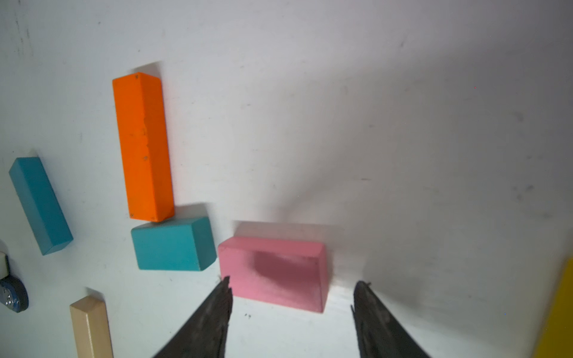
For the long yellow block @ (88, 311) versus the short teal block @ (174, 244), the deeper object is the long yellow block.
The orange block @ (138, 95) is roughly 0.03 m across.
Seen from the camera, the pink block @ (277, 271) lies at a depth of 0.10 m.
